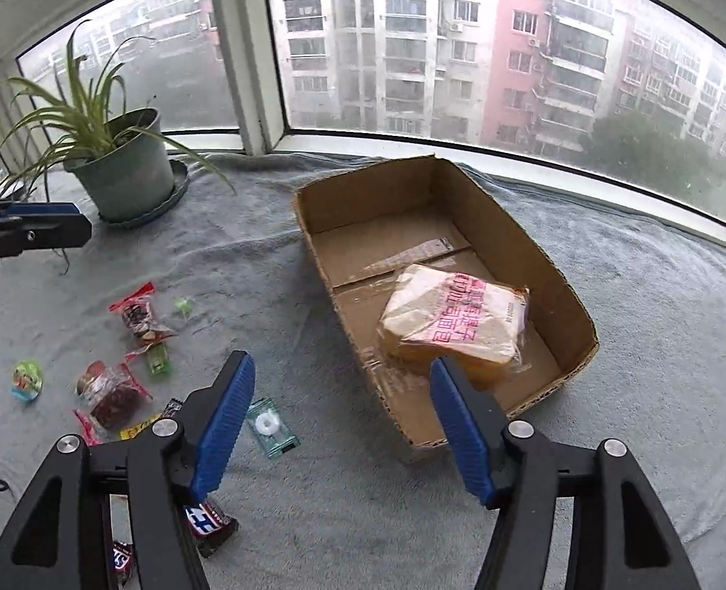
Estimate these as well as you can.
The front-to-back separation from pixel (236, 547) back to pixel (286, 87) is 22.5 cm.
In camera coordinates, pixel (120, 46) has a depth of 35.3 cm.
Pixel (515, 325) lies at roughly 24.0 cm from the camera.
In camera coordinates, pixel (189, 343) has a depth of 28.4 cm.
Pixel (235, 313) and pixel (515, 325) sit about 23.7 cm from each other.
